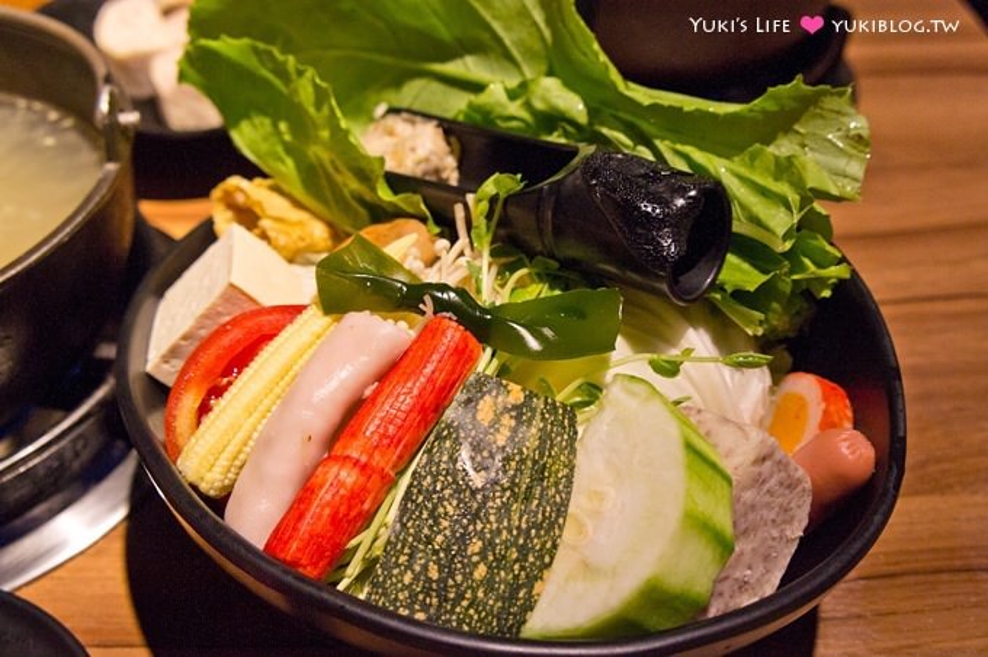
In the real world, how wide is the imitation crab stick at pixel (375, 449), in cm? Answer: 1.9
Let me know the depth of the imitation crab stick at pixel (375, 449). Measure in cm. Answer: 37.1
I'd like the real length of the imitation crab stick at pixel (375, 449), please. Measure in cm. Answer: 7.9
